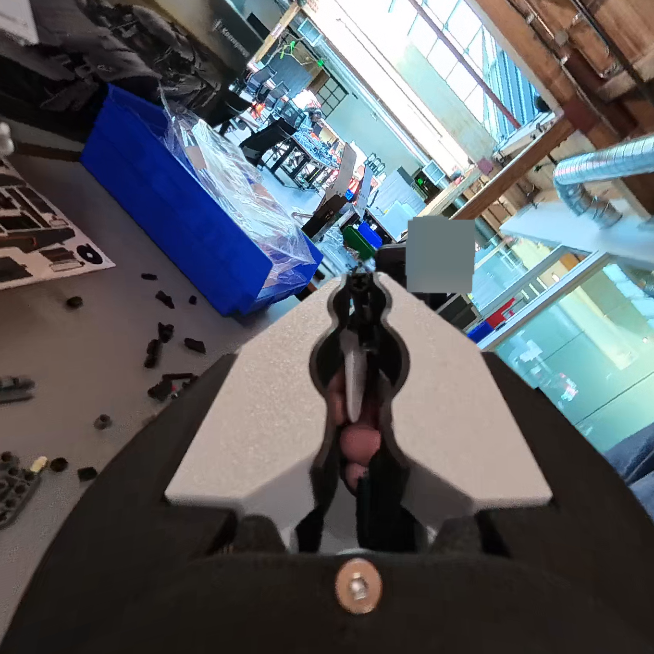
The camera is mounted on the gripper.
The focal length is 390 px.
The distance from the camera to the surface at (124,374) is 33.5 centimeters.
The estimated depth of the grey table seen at (24,335) from the camera is 29.7 centimeters.
Relative to the camera, the surface at (206,61) sits at a depth of 54.7 centimeters.
The camera is separated from the surface at (189,353) by 40.7 centimeters.
Relative to the camera, the surface at (507,2) sits at a depth of 327.9 centimeters.
Measured point to point, the surface at (625,87) and the grey table seen at (24,335) are 429.6 centimeters apart.
